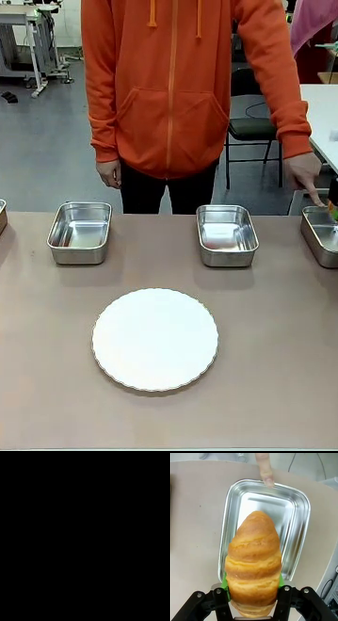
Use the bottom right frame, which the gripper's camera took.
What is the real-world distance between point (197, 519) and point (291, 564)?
202 mm

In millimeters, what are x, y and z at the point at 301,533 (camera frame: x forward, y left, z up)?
(193, -77, 6)

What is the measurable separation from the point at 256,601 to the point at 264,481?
0.146 metres

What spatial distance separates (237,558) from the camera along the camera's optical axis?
103 millimetres

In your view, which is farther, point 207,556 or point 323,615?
point 207,556

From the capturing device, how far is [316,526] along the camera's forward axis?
0.239 metres

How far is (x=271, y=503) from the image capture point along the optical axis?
229 mm

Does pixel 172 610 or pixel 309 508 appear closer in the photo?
pixel 309 508

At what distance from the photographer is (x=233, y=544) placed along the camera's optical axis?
0.108 meters

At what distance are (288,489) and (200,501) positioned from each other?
0.166 m

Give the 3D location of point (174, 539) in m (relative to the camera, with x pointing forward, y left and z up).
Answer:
(0.248, 0.181, -0.005)

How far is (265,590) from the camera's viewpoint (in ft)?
0.328

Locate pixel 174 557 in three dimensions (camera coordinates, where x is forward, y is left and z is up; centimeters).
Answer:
(26.0, 19.1, -4.9)

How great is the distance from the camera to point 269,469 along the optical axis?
0.154 meters

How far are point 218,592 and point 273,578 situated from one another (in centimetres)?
4.9

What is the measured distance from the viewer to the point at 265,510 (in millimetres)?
233

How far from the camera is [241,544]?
0.337 ft

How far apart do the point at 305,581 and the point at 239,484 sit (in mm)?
253

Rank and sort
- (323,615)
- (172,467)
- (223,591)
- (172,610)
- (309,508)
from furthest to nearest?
(172,610) > (172,467) > (309,508) > (223,591) > (323,615)

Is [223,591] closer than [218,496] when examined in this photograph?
Yes

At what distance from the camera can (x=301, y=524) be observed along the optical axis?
0.196 m

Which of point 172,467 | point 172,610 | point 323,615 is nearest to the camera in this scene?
point 323,615
